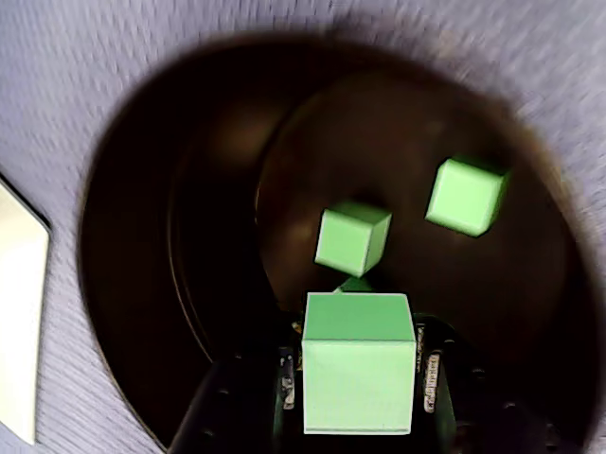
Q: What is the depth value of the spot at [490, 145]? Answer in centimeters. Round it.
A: 18
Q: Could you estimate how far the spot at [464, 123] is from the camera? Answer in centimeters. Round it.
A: 18
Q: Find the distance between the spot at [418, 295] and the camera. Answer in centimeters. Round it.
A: 21
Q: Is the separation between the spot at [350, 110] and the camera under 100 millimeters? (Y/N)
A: N.
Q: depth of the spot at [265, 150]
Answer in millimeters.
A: 215
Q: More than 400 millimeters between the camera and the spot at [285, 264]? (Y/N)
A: N.
